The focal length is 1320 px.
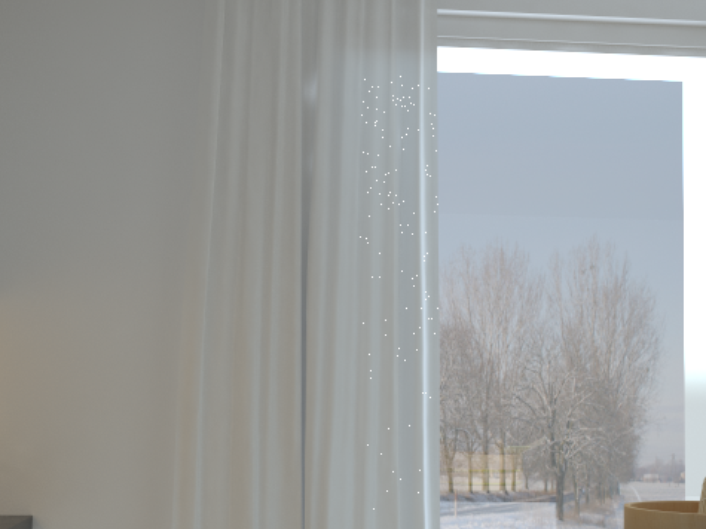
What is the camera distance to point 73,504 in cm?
372

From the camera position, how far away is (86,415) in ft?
12.3

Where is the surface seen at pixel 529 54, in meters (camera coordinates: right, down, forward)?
(0.55, -0.65, 4.07)

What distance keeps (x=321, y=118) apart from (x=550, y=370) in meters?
1.03

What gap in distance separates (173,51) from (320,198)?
63 centimetres

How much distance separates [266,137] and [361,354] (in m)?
0.69

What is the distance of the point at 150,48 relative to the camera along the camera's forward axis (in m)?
3.88

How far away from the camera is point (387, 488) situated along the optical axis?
3.70 m

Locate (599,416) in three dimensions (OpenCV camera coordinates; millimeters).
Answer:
(747, 461, 3970)

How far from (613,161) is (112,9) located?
5.18 ft

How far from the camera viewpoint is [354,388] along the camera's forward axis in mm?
3733

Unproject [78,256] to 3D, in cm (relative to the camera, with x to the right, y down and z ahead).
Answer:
(-79, -2, 380)

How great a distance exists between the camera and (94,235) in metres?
3.81

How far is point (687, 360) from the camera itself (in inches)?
158

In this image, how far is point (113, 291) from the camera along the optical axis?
3794 mm

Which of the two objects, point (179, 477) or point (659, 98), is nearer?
point (179, 477)

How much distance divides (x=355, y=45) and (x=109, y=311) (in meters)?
1.05

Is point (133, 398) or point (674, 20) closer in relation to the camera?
point (133, 398)

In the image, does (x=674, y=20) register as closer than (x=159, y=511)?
No

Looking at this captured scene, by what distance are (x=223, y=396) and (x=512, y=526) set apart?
0.96 metres

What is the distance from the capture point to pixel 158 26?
3886 mm
